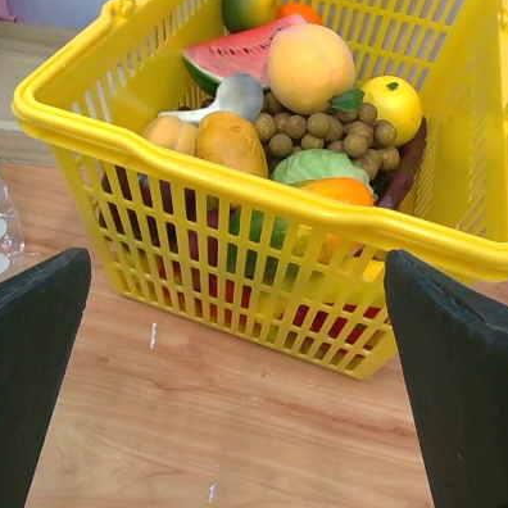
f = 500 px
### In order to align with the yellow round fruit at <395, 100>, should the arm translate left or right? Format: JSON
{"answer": "right"}

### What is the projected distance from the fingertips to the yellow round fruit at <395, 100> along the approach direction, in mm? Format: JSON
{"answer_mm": 347}

